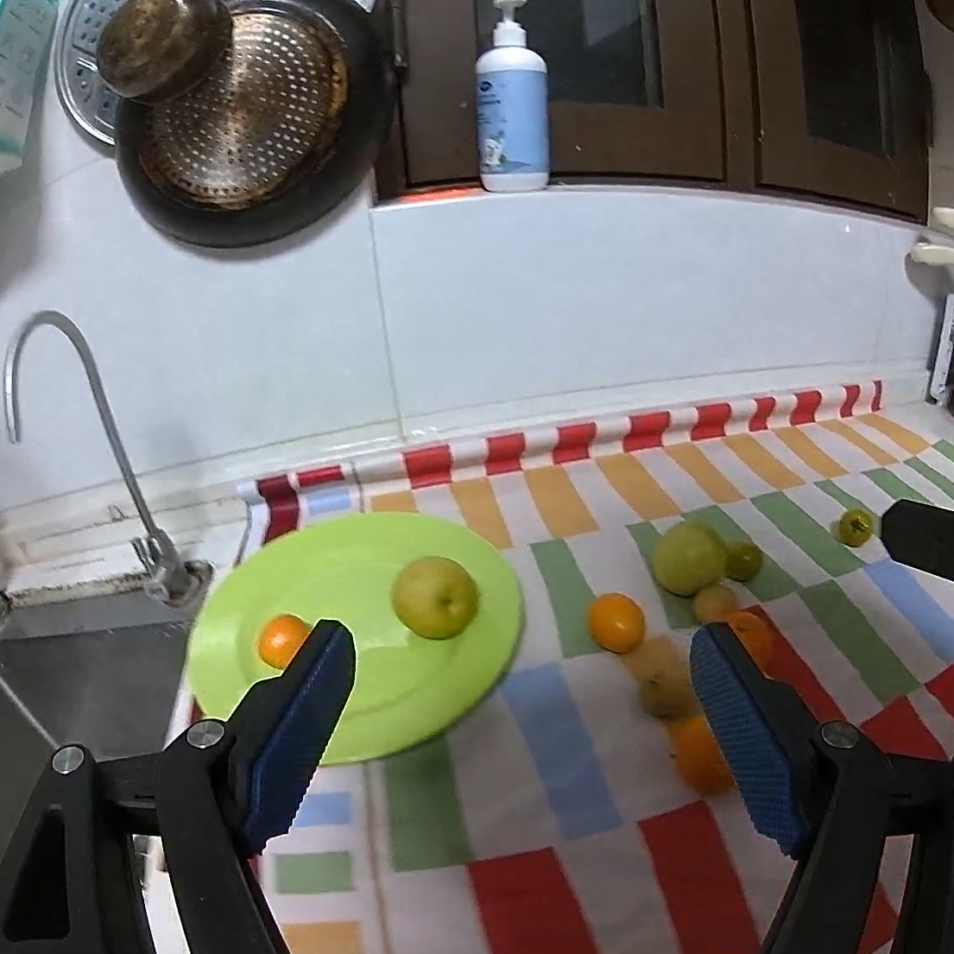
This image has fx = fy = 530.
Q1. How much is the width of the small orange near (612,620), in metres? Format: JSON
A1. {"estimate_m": 0.037}

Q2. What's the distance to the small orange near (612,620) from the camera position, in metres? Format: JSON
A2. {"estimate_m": 0.294}

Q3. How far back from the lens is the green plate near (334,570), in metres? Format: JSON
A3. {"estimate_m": 0.371}

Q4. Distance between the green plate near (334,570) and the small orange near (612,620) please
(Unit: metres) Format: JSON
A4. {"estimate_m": 0.206}

